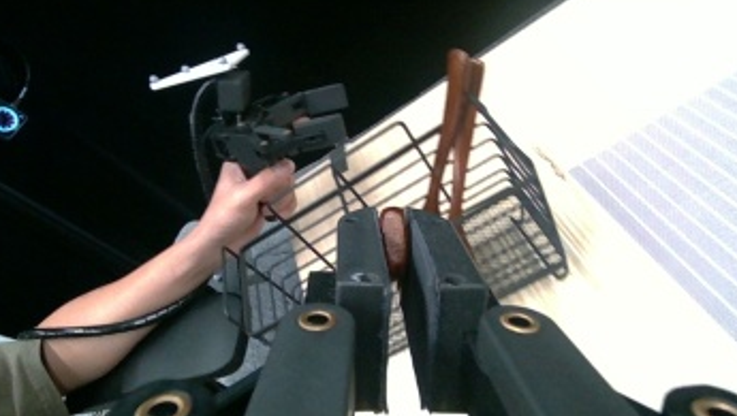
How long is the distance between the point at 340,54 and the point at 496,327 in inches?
40.13

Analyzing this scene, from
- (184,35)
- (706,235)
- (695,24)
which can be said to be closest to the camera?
(706,235)

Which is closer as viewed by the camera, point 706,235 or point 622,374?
point 622,374

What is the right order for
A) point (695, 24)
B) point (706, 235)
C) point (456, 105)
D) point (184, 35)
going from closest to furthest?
point (456, 105)
point (706, 235)
point (695, 24)
point (184, 35)

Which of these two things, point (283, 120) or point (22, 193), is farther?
point (22, 193)

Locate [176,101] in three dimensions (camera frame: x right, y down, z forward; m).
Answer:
(-0.462, -0.256, 1.090)

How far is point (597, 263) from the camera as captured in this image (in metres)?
0.346

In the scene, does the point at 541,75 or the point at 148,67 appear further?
the point at 148,67

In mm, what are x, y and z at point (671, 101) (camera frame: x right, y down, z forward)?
(247, -87, 391)

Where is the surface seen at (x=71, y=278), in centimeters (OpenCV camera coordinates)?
(-73.1, 17.4, 109.7)

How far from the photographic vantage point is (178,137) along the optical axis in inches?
46.66

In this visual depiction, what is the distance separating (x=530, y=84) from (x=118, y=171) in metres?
1.145

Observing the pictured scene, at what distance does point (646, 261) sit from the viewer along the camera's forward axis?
330mm

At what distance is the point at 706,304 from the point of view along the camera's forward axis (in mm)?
300

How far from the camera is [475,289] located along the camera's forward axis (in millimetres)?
74

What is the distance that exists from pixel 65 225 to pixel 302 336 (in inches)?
48.78

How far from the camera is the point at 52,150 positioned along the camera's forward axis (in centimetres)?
108.4

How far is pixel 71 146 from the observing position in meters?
1.126

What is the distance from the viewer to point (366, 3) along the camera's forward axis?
0.938m

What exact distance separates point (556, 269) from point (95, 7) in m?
0.982

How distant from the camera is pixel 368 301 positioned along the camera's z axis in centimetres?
7.6

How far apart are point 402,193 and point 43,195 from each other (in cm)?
99.3

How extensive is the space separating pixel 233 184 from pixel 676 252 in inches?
13.92
